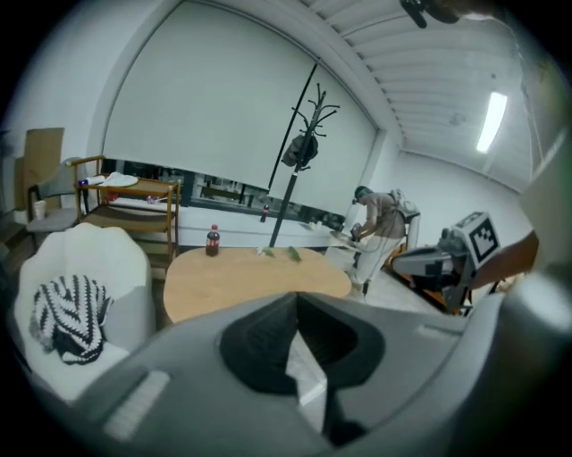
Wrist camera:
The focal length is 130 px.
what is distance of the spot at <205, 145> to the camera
Somewhere near 969 millimetres.

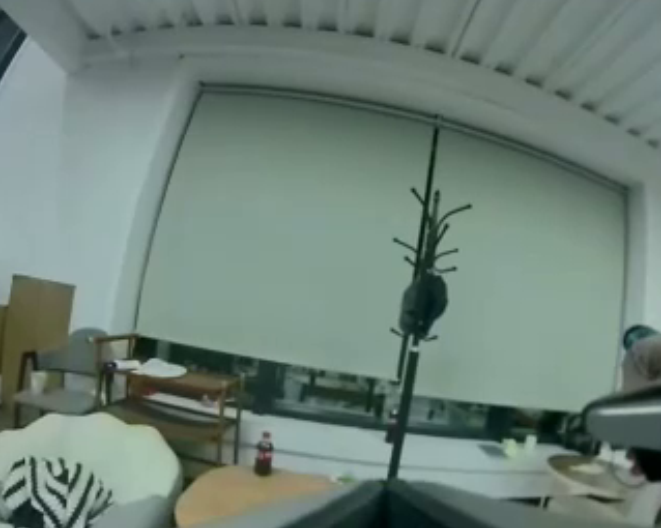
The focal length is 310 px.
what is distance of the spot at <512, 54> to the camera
Somewhere near 1743 millimetres.

